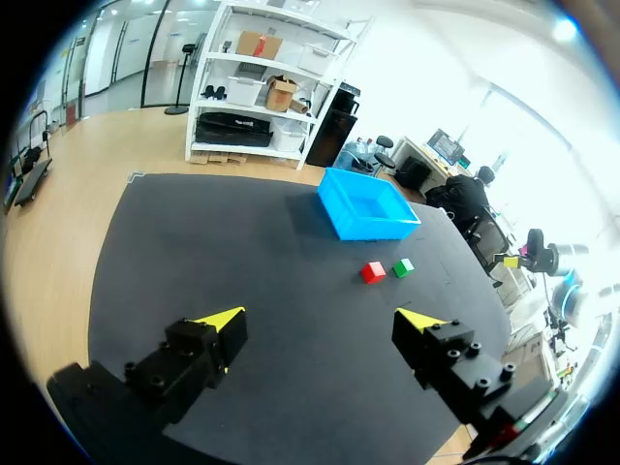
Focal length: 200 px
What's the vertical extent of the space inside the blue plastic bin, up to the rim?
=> 6.6cm
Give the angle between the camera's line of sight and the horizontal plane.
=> 42 degrees
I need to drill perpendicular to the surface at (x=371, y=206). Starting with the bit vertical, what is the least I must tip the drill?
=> 3 degrees
